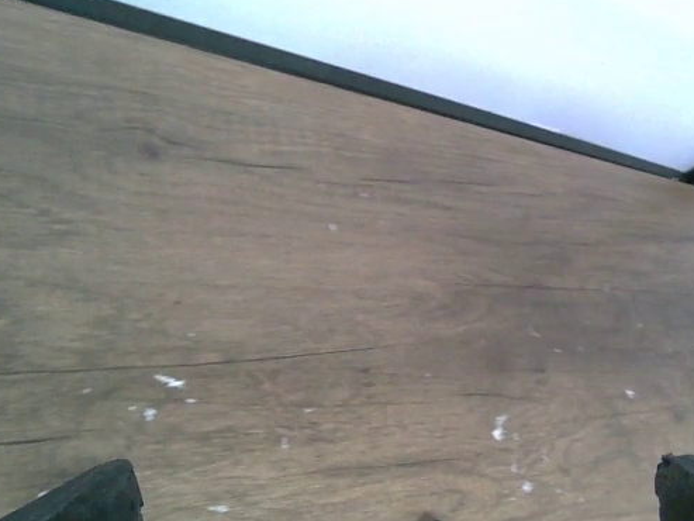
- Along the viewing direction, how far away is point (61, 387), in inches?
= 10.8
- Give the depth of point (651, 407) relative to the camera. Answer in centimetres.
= 49.1
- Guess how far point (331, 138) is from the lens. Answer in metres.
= 0.434
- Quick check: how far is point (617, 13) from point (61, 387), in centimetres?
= 52.5
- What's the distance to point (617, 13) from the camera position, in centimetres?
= 49.0
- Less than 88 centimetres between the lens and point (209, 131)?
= yep
